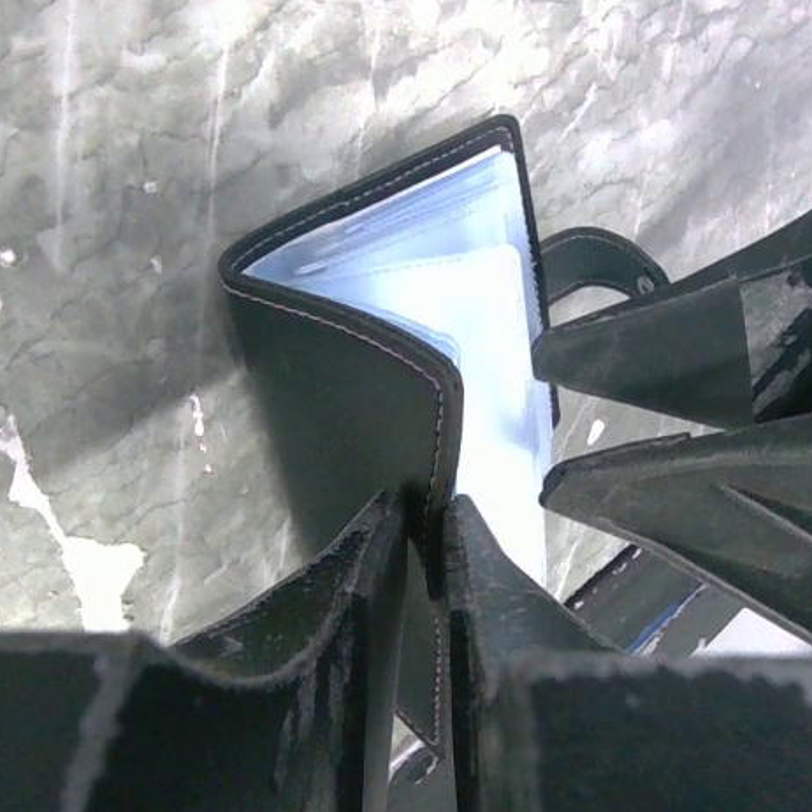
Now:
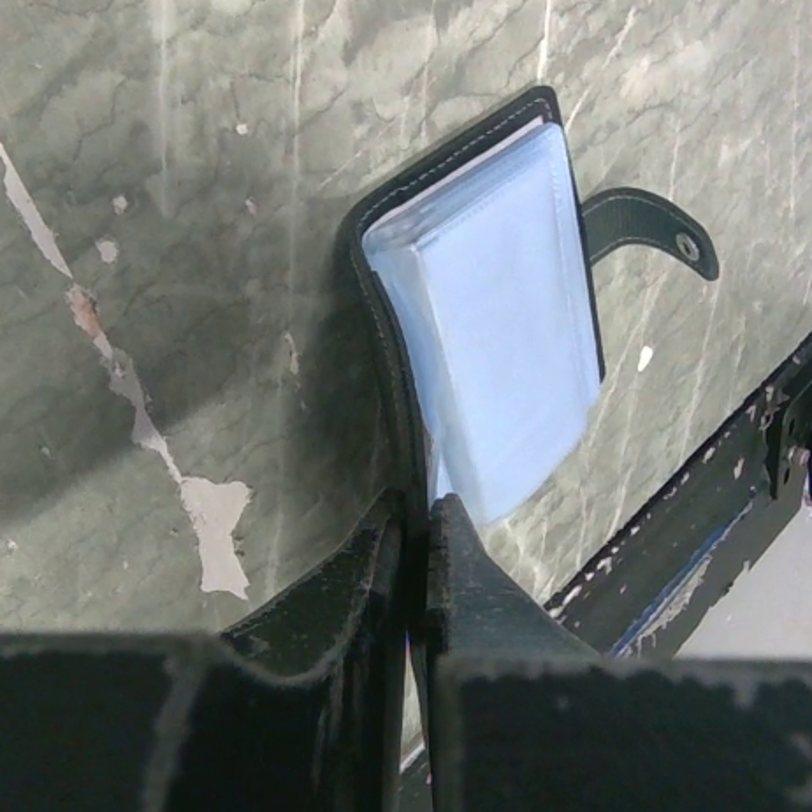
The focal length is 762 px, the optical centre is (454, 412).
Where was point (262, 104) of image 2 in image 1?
[175, 163]
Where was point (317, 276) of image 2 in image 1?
[228, 336]
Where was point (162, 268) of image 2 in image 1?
[52, 323]
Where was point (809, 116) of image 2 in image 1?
[784, 198]
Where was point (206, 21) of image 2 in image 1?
[114, 78]
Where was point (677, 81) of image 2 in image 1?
[640, 158]
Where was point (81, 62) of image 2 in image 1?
out of view
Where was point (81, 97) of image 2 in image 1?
out of view
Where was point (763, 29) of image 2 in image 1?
[736, 111]
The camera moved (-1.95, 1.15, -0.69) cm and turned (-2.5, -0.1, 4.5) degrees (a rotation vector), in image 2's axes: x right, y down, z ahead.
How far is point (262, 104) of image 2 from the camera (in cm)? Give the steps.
In image 1: (175, 163)
Lens distortion: small
Without the rotation = (175, 163) rotated by (2.5, 0.1, -4.5) degrees = (152, 149)
Parallax in x = 152 - 262 = -110 px
Pixels from centre = 152 - 454 = -302 px
Depth = (focal length × move right - pixels from centre × move ahead) / parallax = (762 × (-1.95) - (-302) × (-0.69)) / (-110) = (-1485.9 - 208.38) / (-110) = -1694.28 / (-110) = 15.4 cm
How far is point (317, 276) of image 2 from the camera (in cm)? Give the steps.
In image 1: (228, 336)
Lens distortion: small
Without the rotation = (228, 336) rotated by (2.5, 0.1, -4.5) degrees = (222, 320)
Parallax in x = 222 - 317 = -95 px
Pixels from centre = 222 - 454 = -232 px
Depth = (focal length × move right - pixels from centre × move ahead) / parallax = (762 × (-1.95) - (-232) × (-0.69)) / (-95) = (-1485.9 - 160.08) / (-95) = -1645.98 / (-95) = 17.3 cm
